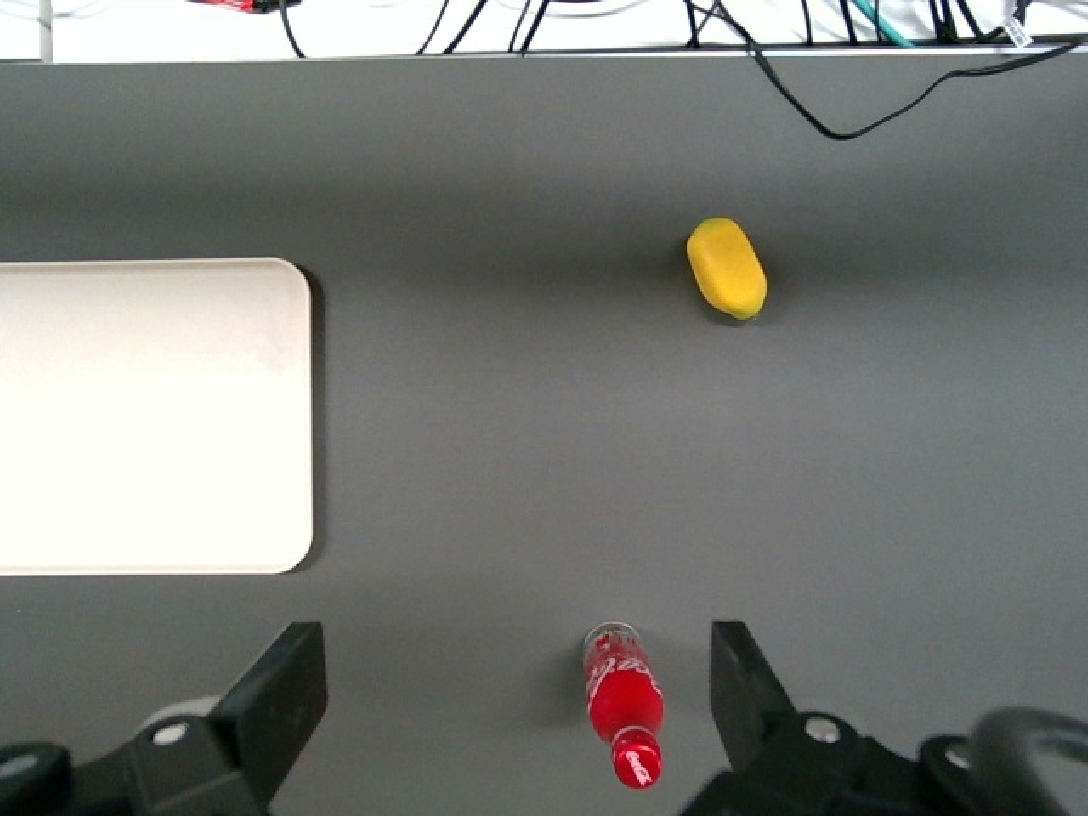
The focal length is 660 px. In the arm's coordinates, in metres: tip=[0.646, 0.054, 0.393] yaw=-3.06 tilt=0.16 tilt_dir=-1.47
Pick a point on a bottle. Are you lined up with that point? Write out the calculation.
Bottle: at (623, 706)
Spot straight below the gripper: (546, 485)
Gap right in the image ≈ 0.050 m
Gap up in the image ≈ -0.130 m
Image right, in the arm's axes = (cos(yaw), sin(yaw)) = (cos(-3.06), sin(-3.06)) = (-0.997, -0.082)
Image up, in the arm's axes = (-sin(yaw), cos(yaw)) = (0.082, -0.997)
Move = gap right · image right + gap up · image up = 0.050 · (-0.997, -0.082) + (-0.130) · (0.082, -0.997) = (-0.061, 0.126) m
New position = tip + move = (0.646, 0.054) + (-0.061, 0.126) = (0.585, 0.180) m
Length of the move = √((-0.061)² + 0.126²) = 0.140 m
Lined up (within 0.02 m)? 0.140 ≥ 0.02, so no
